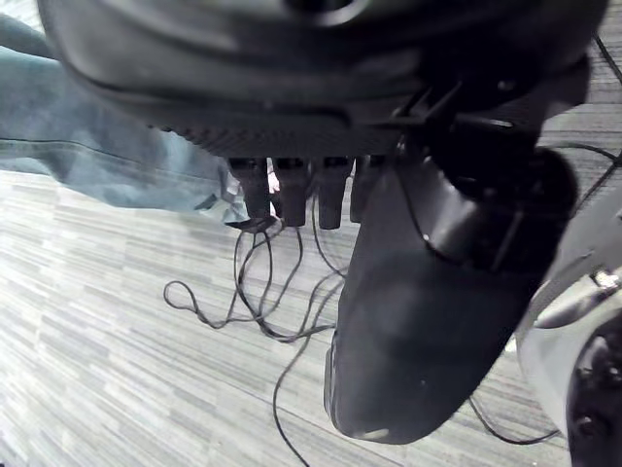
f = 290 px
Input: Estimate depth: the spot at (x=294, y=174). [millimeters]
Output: Approximately 119 millimeters.
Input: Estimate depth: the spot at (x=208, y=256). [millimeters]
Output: Approximately 852 millimeters.
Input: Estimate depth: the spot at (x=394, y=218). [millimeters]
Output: Approximately 62 millimeters.
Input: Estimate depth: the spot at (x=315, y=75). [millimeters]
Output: Approximately 48 millimeters.
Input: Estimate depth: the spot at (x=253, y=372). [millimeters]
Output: Approximately 769 millimeters.
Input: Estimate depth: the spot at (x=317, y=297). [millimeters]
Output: Approximately 698 millimeters.
